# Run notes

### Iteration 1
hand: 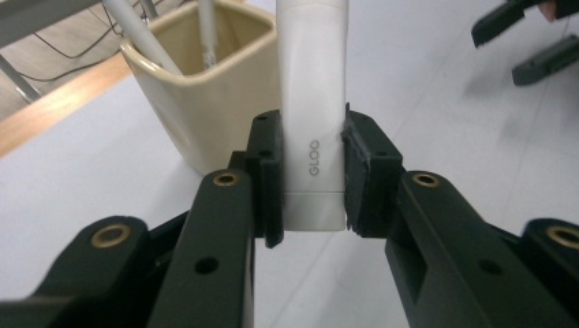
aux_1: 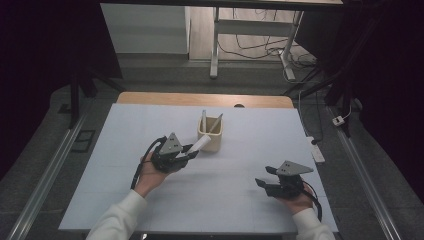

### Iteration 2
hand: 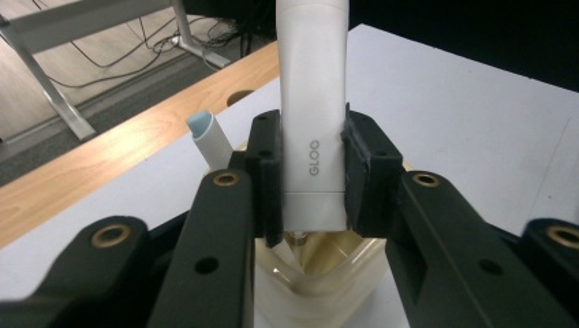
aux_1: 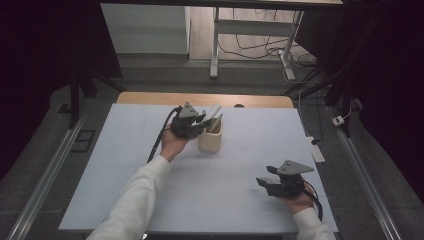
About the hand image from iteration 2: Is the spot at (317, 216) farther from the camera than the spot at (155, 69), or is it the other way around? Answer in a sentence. Ranking the spot at (317, 216) and the spot at (155, 69) by depth, the farther comes out as the spot at (155, 69).
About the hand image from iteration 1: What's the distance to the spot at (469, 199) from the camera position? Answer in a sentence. From the look of it, the spot at (469, 199) is 21.3 centimeters from the camera.
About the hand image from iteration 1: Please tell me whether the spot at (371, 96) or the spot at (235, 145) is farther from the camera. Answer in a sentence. Between the spot at (371, 96) and the spot at (235, 145), the one lying at greater depth is the spot at (371, 96).
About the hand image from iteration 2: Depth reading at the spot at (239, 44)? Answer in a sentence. From the look of it, the spot at (239, 44) is 183.6 centimeters from the camera.
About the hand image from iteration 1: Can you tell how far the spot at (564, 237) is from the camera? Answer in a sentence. The spot at (564, 237) has a depth from the camera of 6.2 centimeters.
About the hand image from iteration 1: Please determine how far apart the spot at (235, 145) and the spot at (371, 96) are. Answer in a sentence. The spot at (235, 145) and the spot at (371, 96) sit about 16.2 centimeters from each other.
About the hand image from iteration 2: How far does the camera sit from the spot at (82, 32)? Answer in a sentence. The estimated depth of the spot at (82, 32) from the camera is 134.8 centimeters.
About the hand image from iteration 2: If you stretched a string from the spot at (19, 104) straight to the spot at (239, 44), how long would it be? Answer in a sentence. The 3D distance between the spot at (19, 104) and the spot at (239, 44) comes to 117.2 centimeters.
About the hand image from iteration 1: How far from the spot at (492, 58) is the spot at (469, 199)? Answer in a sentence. The distance separating the spot at (469, 199) and the spot at (492, 58) is roughly 19.1 centimeters.
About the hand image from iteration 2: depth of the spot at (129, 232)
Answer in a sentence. The spot at (129, 232) appears at a camera distance of 6.1 centimeters.
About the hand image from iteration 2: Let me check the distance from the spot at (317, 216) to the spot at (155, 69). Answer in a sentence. A straight line from the spot at (317, 216) to the spot at (155, 69) would be 180.0 centimeters long.
